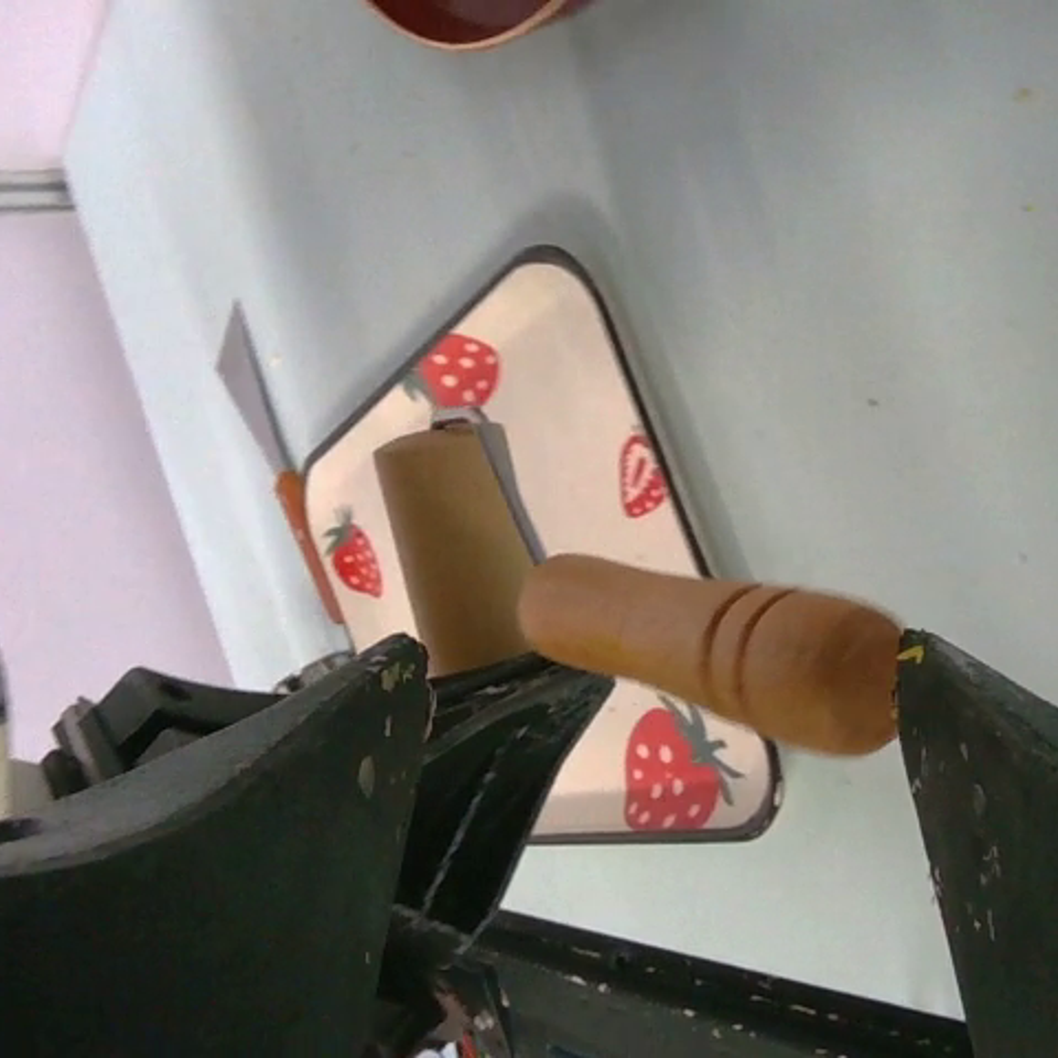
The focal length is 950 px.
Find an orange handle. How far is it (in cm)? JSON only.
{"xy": [776, 655], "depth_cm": 16.5}
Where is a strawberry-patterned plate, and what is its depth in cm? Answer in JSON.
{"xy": [673, 772], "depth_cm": 44.1}
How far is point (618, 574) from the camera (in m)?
0.219
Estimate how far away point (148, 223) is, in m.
0.761
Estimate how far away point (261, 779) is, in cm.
8.6
